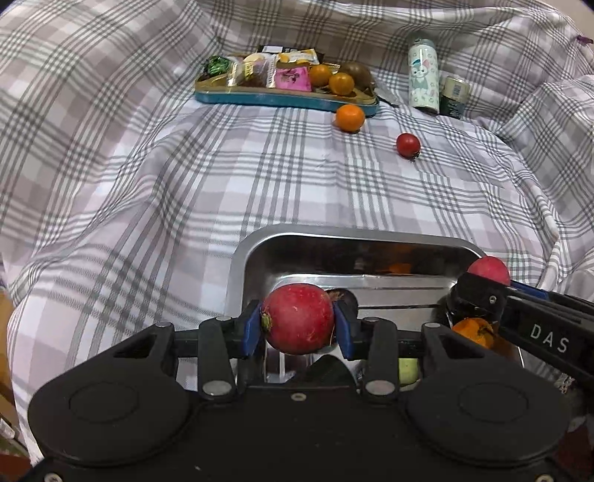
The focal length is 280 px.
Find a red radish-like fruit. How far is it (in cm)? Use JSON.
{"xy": [297, 315], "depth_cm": 12.8}
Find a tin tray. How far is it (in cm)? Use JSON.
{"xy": [211, 91], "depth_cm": 37.0}
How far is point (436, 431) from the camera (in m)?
0.042
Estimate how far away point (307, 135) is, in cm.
34.4
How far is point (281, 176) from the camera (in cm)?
28.4
